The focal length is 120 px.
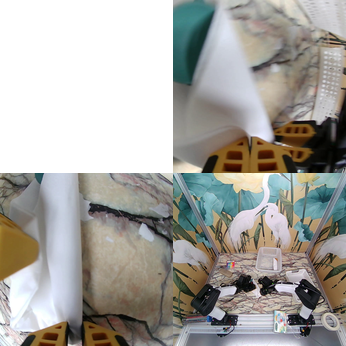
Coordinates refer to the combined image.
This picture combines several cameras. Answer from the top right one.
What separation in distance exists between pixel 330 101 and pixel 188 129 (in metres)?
0.379

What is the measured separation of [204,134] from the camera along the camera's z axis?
68 millimetres

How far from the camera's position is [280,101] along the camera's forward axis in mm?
164

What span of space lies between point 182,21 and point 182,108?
5.2 centimetres

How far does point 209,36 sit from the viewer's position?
0.062 m

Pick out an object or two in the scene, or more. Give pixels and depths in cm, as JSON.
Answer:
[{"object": "teal spoon", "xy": [180, 44], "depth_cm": 5.0}]

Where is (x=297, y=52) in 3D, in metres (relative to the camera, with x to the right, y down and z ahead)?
(0.062, -0.056, 0.179)

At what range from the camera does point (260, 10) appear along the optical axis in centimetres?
10.0

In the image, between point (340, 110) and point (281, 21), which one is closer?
point (340, 110)

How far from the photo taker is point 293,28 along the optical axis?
160 millimetres

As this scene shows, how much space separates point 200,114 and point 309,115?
0.361m

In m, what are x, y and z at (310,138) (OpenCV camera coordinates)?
(0.069, 0.069, 0.132)

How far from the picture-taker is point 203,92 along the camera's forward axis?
0.066 m

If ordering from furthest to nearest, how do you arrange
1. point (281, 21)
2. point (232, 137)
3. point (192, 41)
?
point (281, 21) > point (232, 137) > point (192, 41)

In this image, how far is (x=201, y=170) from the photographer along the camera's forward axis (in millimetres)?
80

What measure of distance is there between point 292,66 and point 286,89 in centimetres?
3.7

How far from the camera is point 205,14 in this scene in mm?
56

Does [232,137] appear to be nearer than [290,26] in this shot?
Yes
